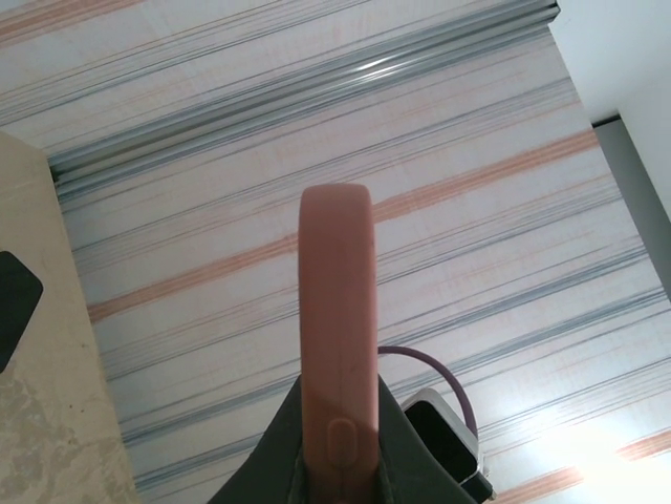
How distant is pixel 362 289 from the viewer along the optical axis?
0.067 m

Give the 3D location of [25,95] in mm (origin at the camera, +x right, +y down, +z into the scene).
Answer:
(-410, -207, 542)

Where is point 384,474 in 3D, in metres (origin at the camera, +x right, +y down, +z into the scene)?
(0.008, 0.034, 0.062)

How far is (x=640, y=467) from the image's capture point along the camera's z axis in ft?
2.226

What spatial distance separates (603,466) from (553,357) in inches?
7.62

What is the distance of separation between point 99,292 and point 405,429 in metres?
0.776

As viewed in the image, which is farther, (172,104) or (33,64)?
(172,104)

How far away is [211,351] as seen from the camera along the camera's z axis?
706 millimetres

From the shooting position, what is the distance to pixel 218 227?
2.399ft

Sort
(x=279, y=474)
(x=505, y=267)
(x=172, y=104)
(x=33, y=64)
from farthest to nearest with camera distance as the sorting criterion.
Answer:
(x=505, y=267) → (x=172, y=104) → (x=33, y=64) → (x=279, y=474)

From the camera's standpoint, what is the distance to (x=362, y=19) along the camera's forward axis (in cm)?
62.9

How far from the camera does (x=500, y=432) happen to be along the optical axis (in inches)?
27.05

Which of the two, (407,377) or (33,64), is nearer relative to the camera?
(33,64)

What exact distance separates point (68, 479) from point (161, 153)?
0.517 m

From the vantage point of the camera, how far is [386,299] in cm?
71.6

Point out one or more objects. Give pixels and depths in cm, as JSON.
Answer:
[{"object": "striped metal wall", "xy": [472, 159], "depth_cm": 74.4}]

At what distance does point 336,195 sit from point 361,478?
0.155ft

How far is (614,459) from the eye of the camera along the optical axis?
2.232 feet
